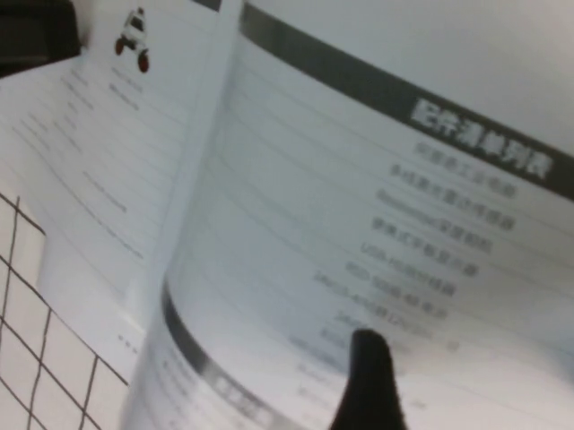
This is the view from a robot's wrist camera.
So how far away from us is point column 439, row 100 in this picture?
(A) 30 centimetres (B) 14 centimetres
(B)
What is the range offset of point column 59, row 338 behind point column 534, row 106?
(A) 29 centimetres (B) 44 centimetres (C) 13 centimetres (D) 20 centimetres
(D)
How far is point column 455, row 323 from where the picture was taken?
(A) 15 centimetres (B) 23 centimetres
(A)
